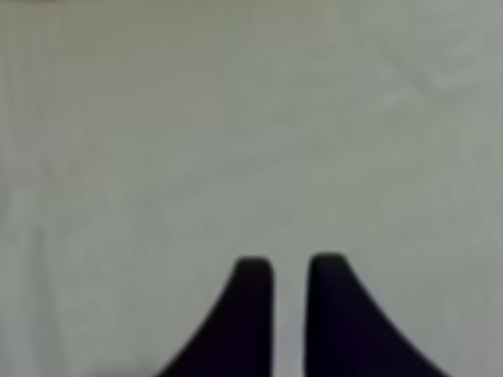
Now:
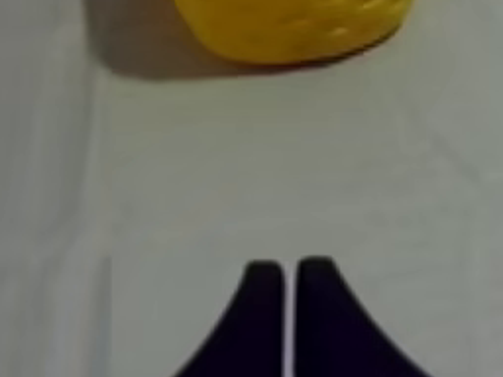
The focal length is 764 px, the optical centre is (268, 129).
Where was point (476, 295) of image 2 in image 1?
[436, 242]
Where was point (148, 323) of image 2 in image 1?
[98, 313]
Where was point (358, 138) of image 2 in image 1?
[291, 49]
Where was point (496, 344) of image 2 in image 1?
[460, 299]
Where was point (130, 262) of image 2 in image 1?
[65, 240]
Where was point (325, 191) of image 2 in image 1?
[261, 126]
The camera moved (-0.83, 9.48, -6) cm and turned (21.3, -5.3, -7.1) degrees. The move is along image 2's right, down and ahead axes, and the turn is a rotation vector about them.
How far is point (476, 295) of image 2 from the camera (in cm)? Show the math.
Same point in image 1: (436, 242)
Lens distortion: too large to triangulate
Estimated depth ≈ 33.2 cm
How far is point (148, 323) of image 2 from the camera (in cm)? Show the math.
Same point in image 1: (98, 313)
Lens distortion: too large to triangulate
Estimated depth ≈ 33.5 cm
